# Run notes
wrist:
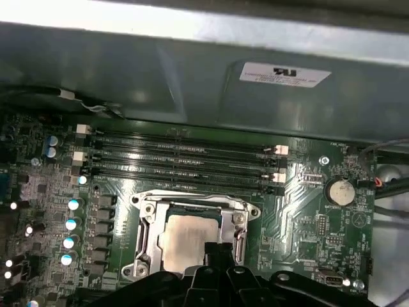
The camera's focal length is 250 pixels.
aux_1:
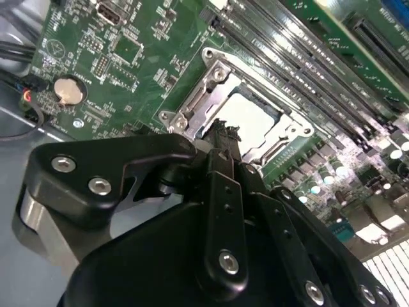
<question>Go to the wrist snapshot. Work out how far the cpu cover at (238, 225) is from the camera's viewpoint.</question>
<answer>19.3 centimetres</answer>
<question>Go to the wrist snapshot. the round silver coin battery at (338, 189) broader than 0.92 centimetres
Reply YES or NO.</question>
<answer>YES</answer>
